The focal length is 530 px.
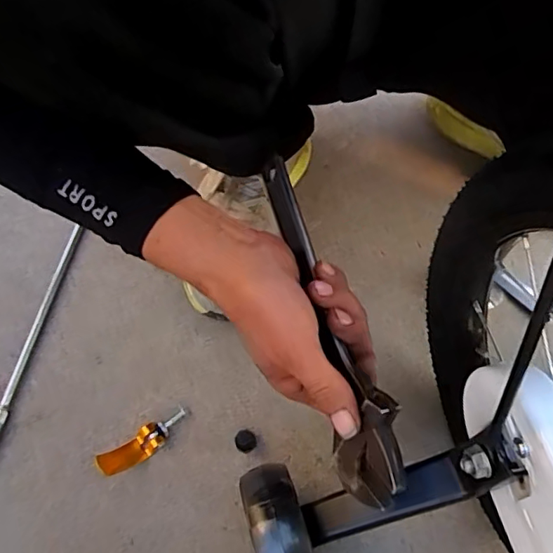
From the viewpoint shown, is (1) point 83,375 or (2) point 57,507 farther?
(1) point 83,375

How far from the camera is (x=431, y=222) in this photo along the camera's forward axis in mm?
578

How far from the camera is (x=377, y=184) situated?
2.002 ft

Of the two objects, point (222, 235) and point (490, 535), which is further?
point (490, 535)

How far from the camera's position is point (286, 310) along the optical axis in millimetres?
305

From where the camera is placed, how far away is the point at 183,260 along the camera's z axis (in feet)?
1.055

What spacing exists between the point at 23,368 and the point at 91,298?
90 millimetres

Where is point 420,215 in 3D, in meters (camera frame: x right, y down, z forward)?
(0.157, -0.067, 0.583)

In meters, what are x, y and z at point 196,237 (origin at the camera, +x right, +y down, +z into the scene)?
(-0.048, -0.023, 0.319)

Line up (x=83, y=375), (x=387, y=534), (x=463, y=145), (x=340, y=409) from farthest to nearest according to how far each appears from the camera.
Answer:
1. (x=463, y=145)
2. (x=83, y=375)
3. (x=387, y=534)
4. (x=340, y=409)

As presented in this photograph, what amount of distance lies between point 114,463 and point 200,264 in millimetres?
215

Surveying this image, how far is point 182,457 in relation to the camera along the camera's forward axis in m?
0.465

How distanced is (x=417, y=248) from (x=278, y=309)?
0.310 metres

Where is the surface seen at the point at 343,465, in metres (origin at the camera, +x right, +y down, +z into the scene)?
(0.041, 0.114, 0.322)

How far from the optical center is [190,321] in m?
0.524

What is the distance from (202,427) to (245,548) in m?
0.106

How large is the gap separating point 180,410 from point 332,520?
0.567 ft

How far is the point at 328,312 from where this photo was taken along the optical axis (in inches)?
13.10

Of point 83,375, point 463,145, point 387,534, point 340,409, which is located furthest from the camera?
point 463,145

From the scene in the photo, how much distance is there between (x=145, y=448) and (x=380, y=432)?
0.242 meters

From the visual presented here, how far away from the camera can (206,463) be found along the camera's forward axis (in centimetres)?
46.4

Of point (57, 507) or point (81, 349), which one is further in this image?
point (81, 349)

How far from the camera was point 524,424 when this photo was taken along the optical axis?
0.285 meters
